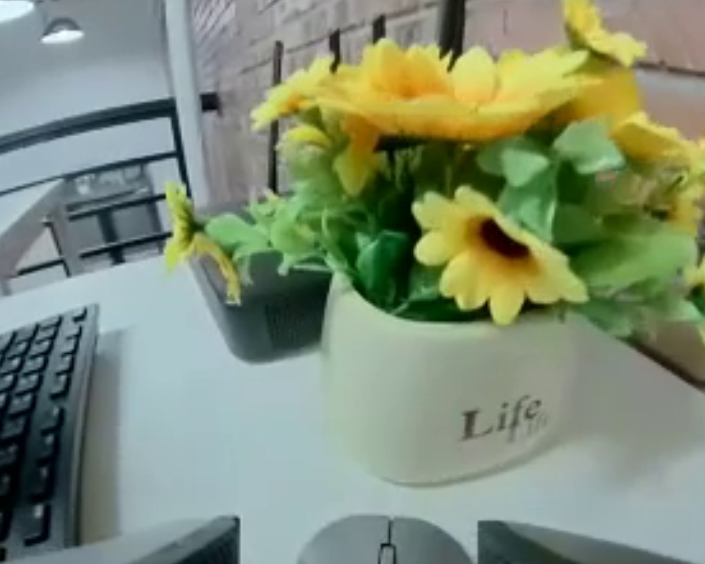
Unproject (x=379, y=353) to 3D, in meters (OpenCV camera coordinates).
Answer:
(0.010, 0.026, 0.137)

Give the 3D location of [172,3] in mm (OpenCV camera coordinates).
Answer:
(-629, -1010, 1174)

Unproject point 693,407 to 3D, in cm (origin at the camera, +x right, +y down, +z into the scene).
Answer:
(20.8, 6.9, 17.9)

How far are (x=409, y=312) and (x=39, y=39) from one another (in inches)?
164.12

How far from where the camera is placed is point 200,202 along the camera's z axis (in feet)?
4.984

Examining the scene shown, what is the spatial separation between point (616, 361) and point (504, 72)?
20.0 centimetres

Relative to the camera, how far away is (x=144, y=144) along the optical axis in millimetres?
1788

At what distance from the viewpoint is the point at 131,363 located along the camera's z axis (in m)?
0.237

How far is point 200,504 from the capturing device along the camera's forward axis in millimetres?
144

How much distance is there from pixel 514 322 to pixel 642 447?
121 mm

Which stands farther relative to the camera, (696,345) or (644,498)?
(696,345)

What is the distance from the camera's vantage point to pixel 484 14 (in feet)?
0.985

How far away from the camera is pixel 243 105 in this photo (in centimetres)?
112.8

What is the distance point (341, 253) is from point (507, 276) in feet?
0.263

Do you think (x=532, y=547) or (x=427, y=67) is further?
(x=427, y=67)

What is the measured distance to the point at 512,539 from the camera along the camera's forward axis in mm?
67

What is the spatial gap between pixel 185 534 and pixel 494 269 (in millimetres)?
88

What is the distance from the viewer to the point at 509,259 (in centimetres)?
8.0

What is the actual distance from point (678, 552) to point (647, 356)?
0.152m

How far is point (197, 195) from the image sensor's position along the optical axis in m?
1.506

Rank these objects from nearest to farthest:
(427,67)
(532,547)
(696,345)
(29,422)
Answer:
(532,547)
(427,67)
(29,422)
(696,345)

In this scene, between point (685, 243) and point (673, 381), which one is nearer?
point (685, 243)

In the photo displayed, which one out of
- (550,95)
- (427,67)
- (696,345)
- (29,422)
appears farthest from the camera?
(696,345)
